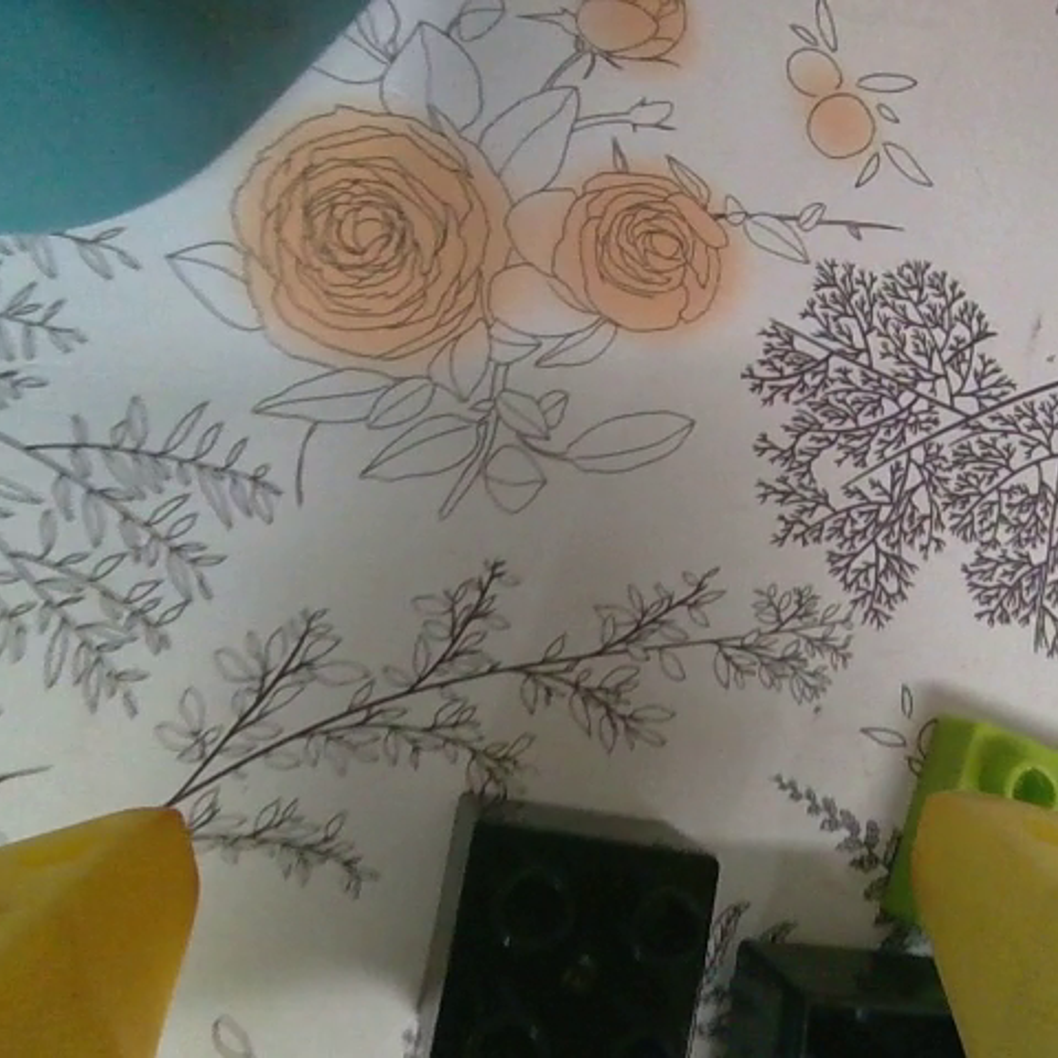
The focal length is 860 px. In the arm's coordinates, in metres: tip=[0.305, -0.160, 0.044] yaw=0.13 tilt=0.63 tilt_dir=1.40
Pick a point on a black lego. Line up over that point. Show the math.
Black lego: at (571, 915)
Spot straight below the gripper: (535, 827)
Offset right in the picture ≈ 0.005 m
Offset up in the picture ≈ -0.011 m
Picture right, in the arm's axes = (cos(yaw), sin(yaw)) = (cos(0.13), sin(0.13)) = (0.992, 0.130)
Picture up, in the arm's axes = (-sin(yaw), cos(yaw)) = (-0.130, 0.992)
Move = offset right * picture right + offset up * picture up = 0.005 * (0.992, 0.130) + (-0.011) * (-0.130, 0.992) = (0.006, -0.010) m
Target = tip + move = (0.305, -0.160) + (0.006, -0.010) = (0.311, -0.170) m
Distance to move = sqrt(0.006^2 + (-0.010)^2) = 0.012 m
Already lined up (within 0.02 m)? 0.012 < 0.02, so yes
